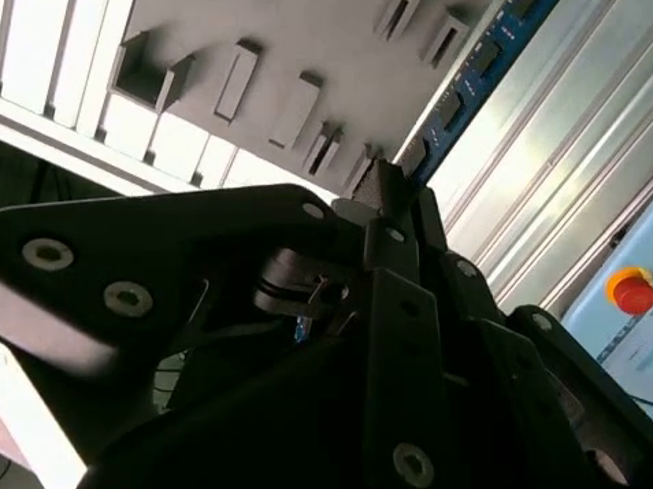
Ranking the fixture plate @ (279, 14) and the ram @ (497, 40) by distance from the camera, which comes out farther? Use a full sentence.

When the fixture plate @ (279, 14) and the ram @ (497, 40) are compared by camera distance, the farther is the fixture plate.

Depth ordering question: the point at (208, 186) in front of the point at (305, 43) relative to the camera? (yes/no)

No.

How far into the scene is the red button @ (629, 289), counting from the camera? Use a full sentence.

From the look of it, the red button @ (629, 289) is 39.8 cm from the camera.

